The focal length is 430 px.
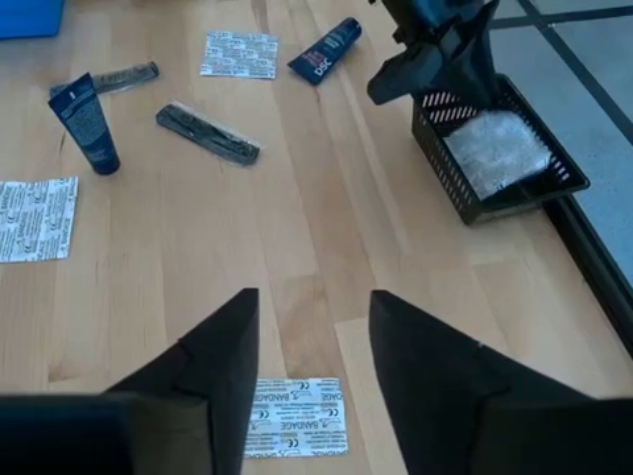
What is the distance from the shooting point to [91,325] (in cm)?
34.6

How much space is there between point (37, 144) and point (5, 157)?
0.034 m

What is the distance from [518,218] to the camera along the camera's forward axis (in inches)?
17.72

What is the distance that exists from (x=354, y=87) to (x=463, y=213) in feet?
0.672

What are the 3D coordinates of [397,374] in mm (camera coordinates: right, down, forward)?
(16, 28, 90)

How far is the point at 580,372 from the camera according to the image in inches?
14.71

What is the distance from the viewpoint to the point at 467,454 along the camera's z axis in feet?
0.217

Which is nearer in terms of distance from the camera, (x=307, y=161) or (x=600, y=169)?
(x=307, y=161)

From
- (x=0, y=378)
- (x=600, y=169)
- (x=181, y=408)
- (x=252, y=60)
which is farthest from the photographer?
(x=600, y=169)

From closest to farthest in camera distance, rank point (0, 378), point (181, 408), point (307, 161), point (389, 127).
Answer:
point (181, 408) → point (0, 378) → point (307, 161) → point (389, 127)

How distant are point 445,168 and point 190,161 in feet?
0.847

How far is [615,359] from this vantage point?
0.382 meters

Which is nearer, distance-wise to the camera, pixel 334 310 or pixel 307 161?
pixel 334 310

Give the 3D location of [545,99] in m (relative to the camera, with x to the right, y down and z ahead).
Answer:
(0.912, -0.552, 1.791)

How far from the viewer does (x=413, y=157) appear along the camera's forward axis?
1.551 ft

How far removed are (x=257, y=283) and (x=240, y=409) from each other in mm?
305

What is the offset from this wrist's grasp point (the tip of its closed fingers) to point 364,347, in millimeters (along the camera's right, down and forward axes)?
(39, 74, 254)

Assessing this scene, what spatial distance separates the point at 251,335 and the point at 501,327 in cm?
35.1

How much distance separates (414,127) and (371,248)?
0.153 metres

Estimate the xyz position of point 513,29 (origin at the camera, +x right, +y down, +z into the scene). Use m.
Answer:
(0.898, -0.951, 2.032)

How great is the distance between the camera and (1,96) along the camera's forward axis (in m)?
0.458

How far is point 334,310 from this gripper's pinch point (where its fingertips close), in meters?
0.271

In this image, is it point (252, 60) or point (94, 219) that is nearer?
point (94, 219)

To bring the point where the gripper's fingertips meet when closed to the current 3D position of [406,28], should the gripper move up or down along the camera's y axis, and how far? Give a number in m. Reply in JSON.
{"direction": "up", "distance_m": 0.193}

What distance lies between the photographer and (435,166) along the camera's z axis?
0.454 m

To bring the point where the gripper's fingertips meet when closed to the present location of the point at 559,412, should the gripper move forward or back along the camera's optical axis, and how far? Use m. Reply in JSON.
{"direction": "back", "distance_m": 0.061}

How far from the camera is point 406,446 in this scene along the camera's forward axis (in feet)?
0.286
